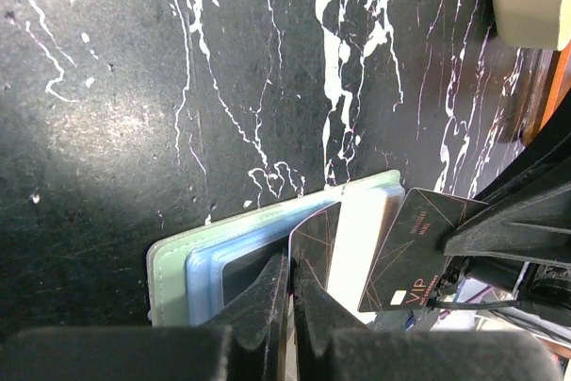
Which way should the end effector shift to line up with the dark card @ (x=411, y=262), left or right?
right
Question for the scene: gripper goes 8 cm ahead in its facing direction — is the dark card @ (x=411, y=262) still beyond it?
no
